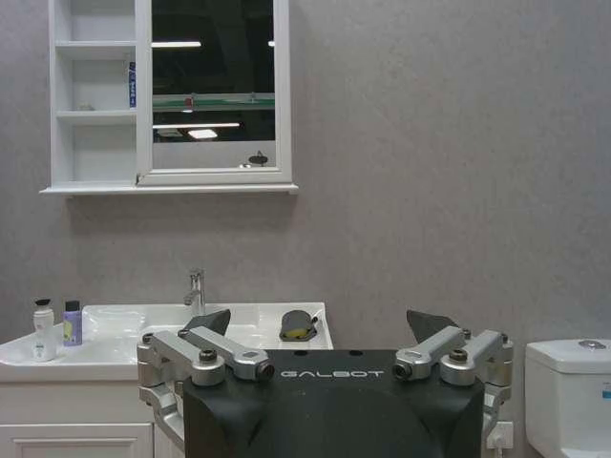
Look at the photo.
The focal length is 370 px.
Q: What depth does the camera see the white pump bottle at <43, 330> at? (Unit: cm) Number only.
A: 87.8
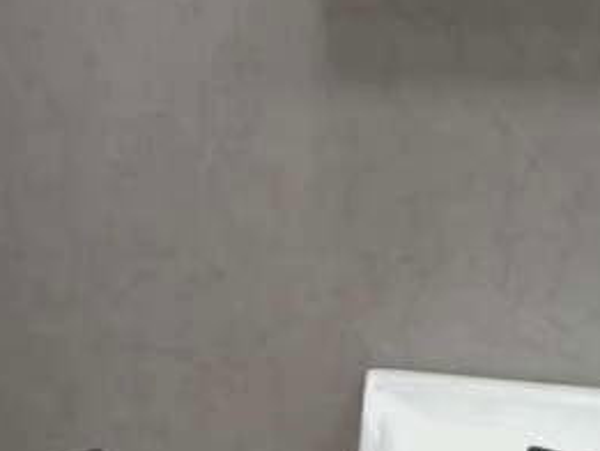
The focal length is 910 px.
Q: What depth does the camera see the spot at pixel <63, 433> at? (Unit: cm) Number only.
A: 79.9
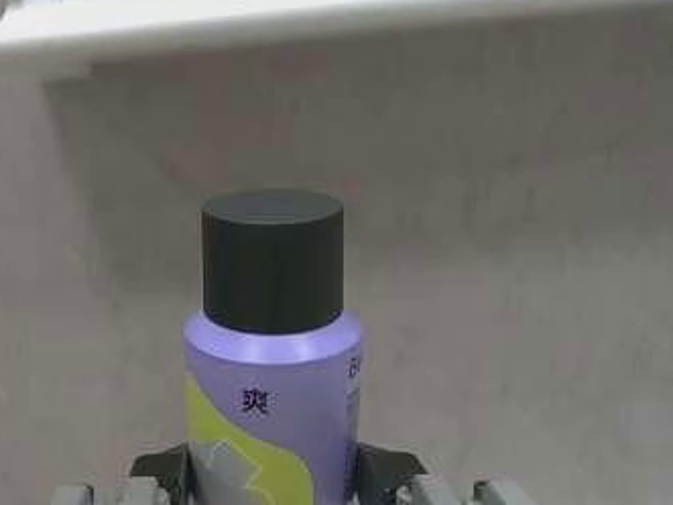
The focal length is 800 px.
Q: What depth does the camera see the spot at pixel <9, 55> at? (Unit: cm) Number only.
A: 31.2
